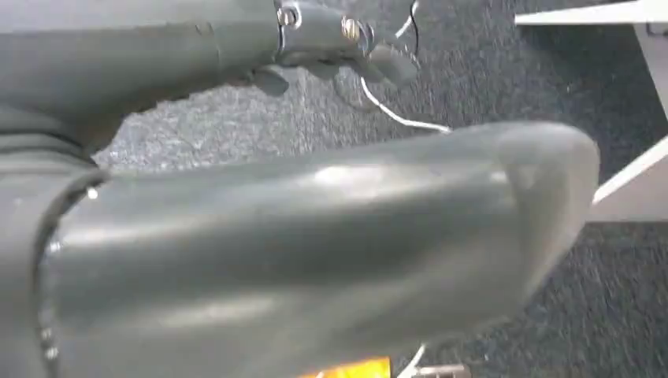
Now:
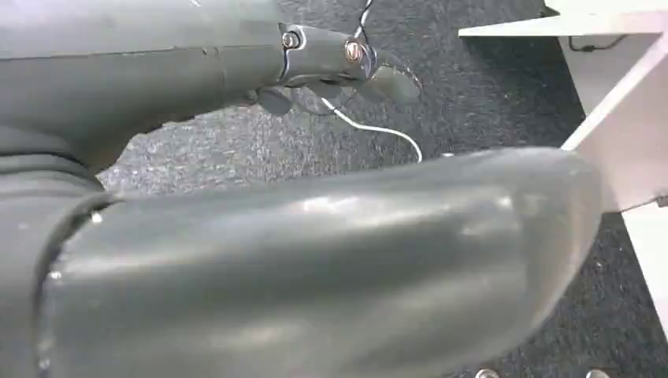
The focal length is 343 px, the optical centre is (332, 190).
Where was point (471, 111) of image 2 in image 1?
[527, 105]
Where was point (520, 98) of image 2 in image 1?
[585, 91]
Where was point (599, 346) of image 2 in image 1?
out of view
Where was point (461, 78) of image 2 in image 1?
[517, 69]
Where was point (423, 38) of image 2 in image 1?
[475, 27]
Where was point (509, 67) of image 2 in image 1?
[572, 56]
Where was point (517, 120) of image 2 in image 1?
[581, 115]
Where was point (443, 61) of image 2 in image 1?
[498, 52]
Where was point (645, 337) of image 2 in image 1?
out of view
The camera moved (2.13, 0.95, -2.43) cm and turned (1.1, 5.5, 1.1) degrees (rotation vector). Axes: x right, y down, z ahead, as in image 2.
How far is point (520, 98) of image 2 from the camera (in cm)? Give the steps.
Match in image 1: (585, 91)
Lens distortion: small
Corrected for the turn = (585, 91) rotated by (-1.1, -5.5, -1.1) degrees = (535, 100)
Shift in x = 535 - 520 = 15 px
Pixels from centre = 535 - 332 = 203 px
Depth = (focal length * move right - pixels from centre * move ahead) / shift = (343 * 2.13 - 203 * (-2.43)) / 15 = (730.59 - (-493.29)) / 15 = 1223.88 / 15 = 81.6 cm
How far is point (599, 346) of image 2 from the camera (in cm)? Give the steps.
Match in image 1: out of view, so can't triangulate
Depth ~ 62.1 cm
